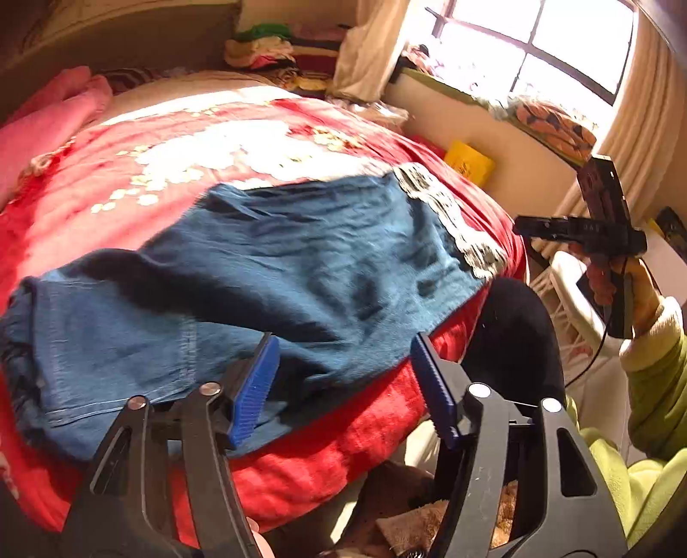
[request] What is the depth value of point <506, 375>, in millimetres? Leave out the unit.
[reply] 236
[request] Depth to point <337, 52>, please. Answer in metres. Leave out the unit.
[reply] 1.401
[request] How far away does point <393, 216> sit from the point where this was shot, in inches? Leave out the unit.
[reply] 11.3
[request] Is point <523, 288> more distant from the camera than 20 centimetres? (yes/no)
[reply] Yes
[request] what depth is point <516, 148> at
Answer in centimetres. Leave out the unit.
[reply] 118.8
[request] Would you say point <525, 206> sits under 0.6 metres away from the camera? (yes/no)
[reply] No
